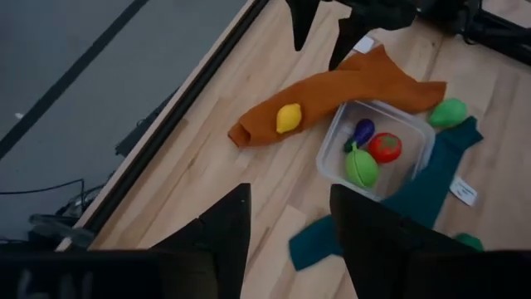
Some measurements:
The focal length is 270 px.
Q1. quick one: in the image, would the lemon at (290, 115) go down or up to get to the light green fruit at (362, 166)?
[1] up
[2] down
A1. 2

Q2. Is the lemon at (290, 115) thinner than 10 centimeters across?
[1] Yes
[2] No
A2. 1

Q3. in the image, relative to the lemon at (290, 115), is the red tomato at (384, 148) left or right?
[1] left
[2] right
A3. 2

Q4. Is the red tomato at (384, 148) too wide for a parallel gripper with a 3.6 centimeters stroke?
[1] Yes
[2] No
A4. 1

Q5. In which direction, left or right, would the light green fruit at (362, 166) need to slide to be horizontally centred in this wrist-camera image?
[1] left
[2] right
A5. 1

